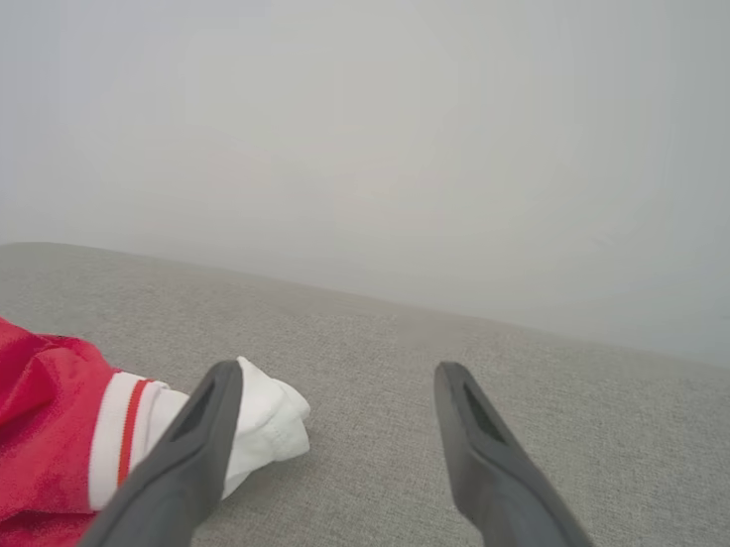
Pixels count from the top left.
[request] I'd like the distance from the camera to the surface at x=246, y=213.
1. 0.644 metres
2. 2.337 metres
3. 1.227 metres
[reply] 1
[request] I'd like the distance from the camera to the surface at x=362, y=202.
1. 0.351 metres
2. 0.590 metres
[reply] 2
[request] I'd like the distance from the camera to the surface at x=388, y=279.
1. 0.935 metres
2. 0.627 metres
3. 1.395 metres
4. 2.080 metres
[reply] 2
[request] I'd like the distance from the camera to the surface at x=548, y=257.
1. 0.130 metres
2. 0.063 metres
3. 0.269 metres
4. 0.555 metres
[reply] 4
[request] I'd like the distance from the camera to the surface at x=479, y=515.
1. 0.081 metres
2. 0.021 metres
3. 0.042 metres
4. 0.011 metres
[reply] 1
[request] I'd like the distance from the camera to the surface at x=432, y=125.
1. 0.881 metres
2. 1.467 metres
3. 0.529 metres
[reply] 3
